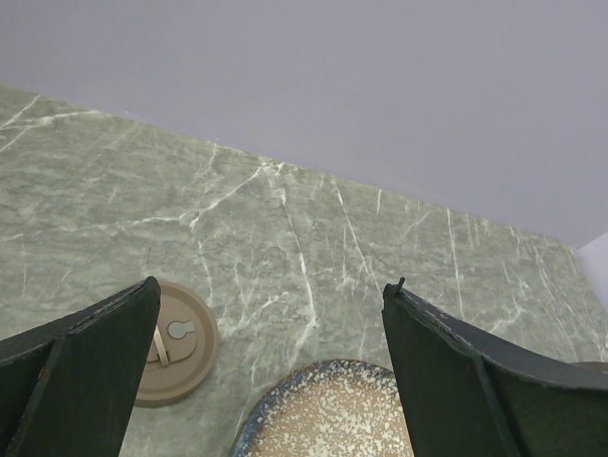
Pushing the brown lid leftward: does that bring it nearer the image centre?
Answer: no
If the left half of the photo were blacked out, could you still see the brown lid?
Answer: no
